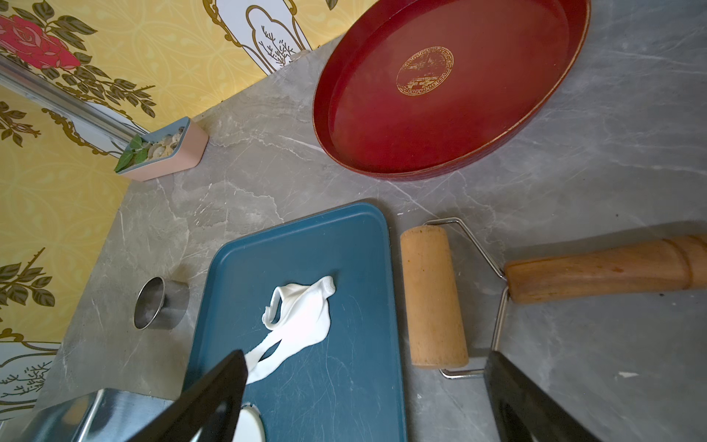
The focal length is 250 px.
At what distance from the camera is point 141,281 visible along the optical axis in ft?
1.491

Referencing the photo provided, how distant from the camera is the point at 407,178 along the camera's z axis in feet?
0.827

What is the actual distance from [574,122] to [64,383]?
83.4 cm

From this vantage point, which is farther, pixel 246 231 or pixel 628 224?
pixel 246 231

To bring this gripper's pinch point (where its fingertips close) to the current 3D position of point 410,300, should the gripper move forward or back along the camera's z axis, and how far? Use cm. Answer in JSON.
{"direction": "forward", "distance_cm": 9.3}

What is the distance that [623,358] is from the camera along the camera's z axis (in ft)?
0.500

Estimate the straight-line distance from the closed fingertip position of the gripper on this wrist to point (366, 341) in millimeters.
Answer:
136

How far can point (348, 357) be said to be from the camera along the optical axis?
225mm

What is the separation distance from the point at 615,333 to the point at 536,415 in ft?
0.481

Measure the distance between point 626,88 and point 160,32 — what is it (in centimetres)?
70.0

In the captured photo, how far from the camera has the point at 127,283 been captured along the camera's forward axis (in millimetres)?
473

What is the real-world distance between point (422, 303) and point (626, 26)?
0.290m

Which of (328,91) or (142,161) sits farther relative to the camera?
(142,161)

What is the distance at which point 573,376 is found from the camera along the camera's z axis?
15.9cm

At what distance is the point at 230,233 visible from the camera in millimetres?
380

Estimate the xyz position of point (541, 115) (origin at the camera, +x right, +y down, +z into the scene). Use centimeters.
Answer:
(16.4, -9.0, 22.6)

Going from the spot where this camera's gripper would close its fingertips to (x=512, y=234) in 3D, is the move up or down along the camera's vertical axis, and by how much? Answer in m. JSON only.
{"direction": "up", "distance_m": 0.041}

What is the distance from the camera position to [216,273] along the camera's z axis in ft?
1.168

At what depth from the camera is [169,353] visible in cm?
34.9

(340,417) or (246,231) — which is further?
(246,231)

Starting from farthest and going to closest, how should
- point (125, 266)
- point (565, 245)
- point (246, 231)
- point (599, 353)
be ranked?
1. point (125, 266)
2. point (246, 231)
3. point (565, 245)
4. point (599, 353)

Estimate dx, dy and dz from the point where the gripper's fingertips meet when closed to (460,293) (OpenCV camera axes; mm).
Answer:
(81, 4, 109)

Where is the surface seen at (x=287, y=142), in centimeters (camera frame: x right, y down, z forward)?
(-11.5, -11.8, 39.4)

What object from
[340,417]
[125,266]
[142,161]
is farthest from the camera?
[142,161]

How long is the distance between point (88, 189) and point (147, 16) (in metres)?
0.435

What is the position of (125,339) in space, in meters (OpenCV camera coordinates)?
(-0.391, 0.181, 0.412)

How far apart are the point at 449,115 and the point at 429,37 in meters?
0.130
